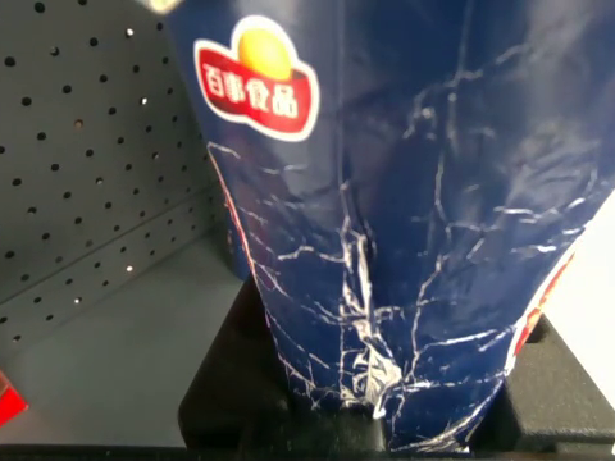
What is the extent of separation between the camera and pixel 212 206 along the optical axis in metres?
0.44

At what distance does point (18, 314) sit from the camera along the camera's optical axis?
33.3 centimetres

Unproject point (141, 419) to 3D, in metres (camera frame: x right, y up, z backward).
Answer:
(-0.120, -0.137, -0.320)

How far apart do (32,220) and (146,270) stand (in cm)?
12.6

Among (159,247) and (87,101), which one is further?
(159,247)

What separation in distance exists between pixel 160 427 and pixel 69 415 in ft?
0.21

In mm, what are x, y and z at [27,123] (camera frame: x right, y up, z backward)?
(-170, 65, -277)

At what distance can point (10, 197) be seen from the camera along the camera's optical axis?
0.29 m

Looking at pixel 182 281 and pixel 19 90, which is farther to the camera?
pixel 182 281

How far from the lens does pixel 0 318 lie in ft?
1.06

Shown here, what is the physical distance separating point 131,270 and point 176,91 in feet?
0.54

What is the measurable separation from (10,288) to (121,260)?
8.2 cm

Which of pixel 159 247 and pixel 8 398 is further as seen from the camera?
pixel 159 247

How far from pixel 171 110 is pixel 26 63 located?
0.10 m

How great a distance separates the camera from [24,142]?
281 millimetres

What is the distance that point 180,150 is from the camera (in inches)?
14.87

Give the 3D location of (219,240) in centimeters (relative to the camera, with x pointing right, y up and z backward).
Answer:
(-9.1, -1.0, -45.8)

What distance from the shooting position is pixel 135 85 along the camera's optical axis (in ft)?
1.04

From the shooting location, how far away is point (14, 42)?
9.89 inches

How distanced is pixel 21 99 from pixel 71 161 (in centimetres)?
5.2

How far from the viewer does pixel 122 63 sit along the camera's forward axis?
303mm
